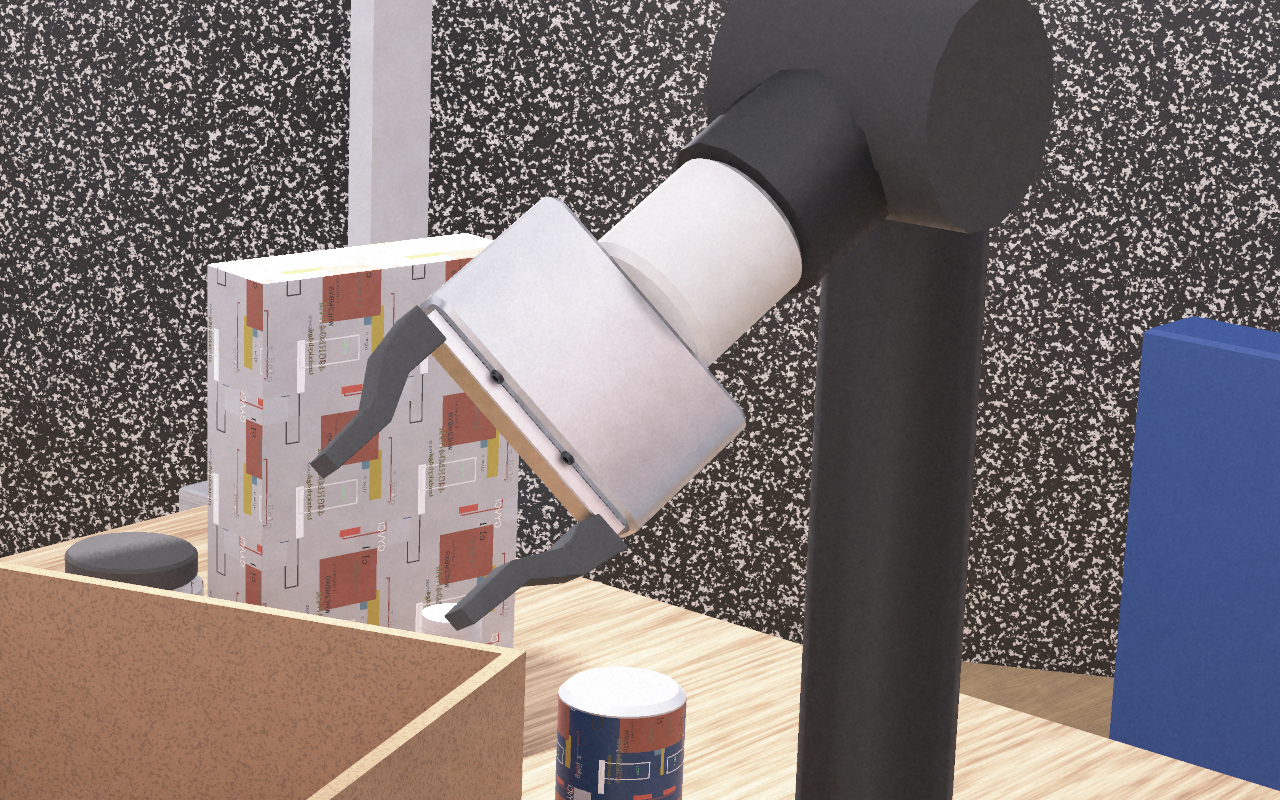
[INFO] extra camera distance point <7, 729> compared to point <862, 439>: 0.4 metres
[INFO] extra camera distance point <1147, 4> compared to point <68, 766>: 2.6 metres
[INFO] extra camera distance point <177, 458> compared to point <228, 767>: 3.2 metres
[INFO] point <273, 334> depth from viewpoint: 1.5 metres
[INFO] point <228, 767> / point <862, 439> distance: 0.5 metres
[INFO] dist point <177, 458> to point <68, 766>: 3.2 metres
